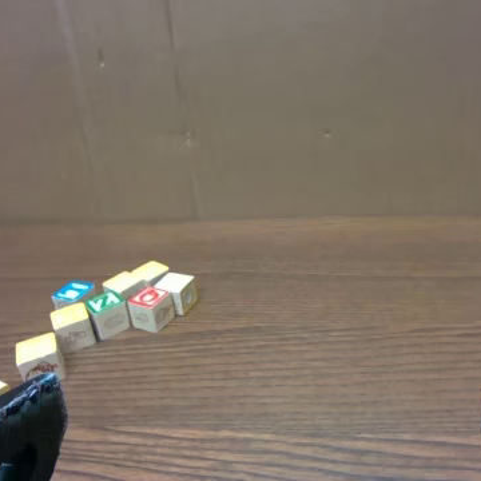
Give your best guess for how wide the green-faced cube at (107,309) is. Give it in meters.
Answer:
My estimate is 0.030 metres.
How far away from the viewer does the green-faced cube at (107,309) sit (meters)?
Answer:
0.398 metres.
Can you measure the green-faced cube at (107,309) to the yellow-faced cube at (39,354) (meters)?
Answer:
It's about 0.070 metres.
